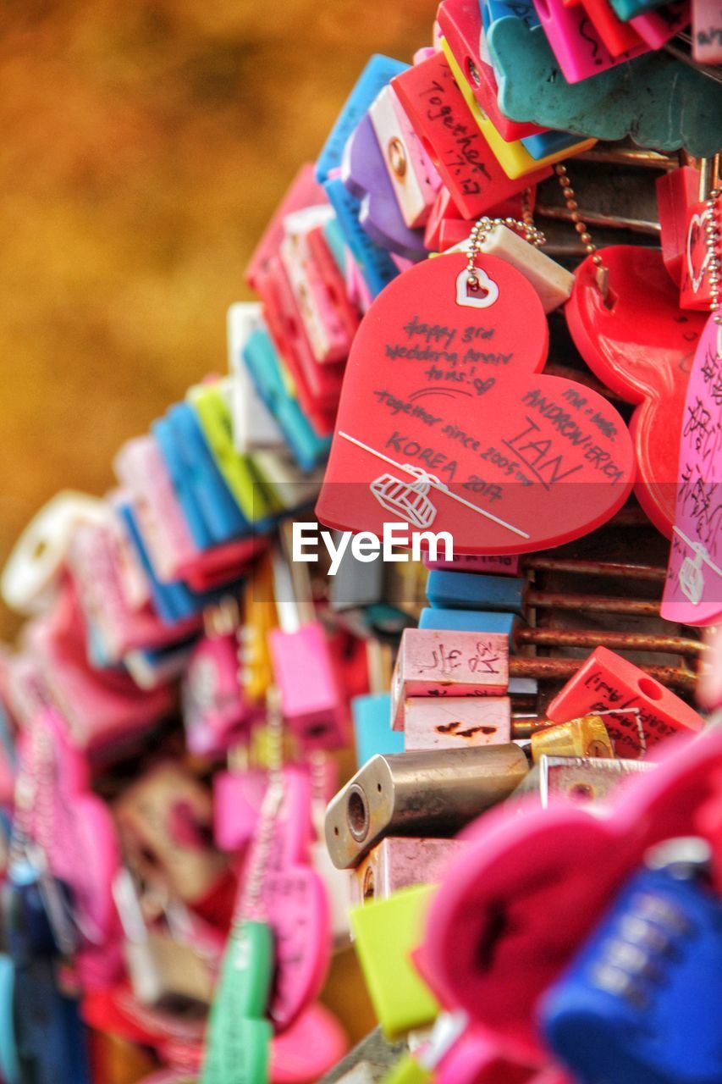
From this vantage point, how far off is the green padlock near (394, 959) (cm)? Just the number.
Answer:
45.6
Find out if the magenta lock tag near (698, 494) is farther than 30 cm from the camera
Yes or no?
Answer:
yes
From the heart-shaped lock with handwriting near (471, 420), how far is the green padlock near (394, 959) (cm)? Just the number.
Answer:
15.8
